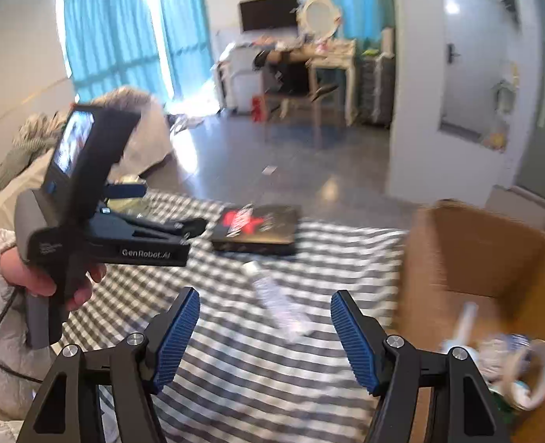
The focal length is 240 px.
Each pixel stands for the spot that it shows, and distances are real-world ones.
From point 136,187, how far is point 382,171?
1536 mm

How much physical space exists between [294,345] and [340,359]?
51 millimetres

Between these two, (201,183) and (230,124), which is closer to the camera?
(201,183)

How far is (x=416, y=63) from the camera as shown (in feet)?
2.421

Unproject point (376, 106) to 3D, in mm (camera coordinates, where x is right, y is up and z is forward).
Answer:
(968, 1074, 1918)

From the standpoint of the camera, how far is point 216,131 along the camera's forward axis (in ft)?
7.615

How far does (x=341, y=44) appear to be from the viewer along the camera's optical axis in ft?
6.044

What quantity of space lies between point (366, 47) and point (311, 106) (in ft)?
3.151

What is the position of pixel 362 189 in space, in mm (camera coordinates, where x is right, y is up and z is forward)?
(521, 186, 1328)

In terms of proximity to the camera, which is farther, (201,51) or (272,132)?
(201,51)

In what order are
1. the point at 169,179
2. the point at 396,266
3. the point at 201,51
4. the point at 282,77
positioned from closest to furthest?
the point at 396,266 → the point at 282,77 → the point at 169,179 → the point at 201,51

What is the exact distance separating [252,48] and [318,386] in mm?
2766

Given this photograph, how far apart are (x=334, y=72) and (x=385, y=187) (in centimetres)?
138.1

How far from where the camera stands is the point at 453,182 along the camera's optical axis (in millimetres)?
987

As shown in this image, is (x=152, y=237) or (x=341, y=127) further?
(x=341, y=127)

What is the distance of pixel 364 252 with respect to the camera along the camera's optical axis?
30.4 cm

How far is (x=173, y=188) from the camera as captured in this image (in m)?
1.555

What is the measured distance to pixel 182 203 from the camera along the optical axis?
44.2 cm

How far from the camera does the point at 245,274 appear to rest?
12.18 inches

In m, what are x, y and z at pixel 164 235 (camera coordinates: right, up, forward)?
(-0.081, -0.010, 0.169)

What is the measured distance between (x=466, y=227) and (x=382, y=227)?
0.915 metres

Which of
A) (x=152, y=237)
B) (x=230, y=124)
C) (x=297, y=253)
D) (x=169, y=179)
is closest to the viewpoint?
(x=152, y=237)

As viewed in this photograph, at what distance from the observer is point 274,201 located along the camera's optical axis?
131.2 centimetres
